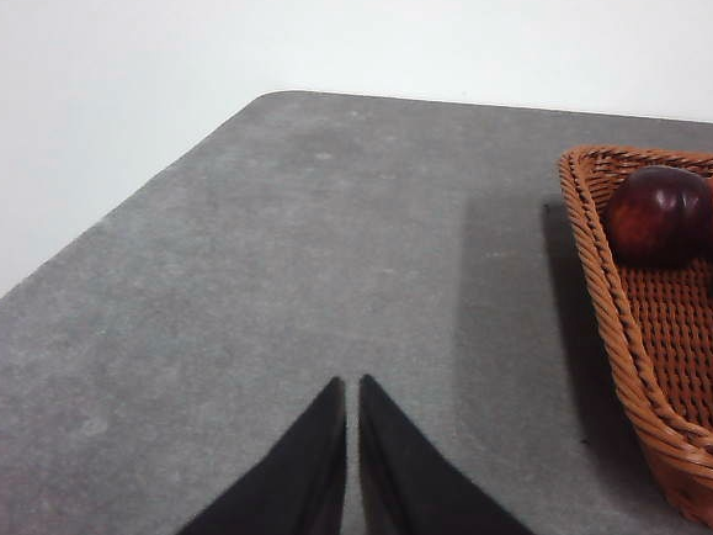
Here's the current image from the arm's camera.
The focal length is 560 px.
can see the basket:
true
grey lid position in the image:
not in frame
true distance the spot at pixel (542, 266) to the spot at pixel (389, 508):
33 centimetres
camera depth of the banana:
no banana in view
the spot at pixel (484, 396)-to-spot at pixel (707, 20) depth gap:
34 centimetres
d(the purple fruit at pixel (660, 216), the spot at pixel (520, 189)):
16 centimetres
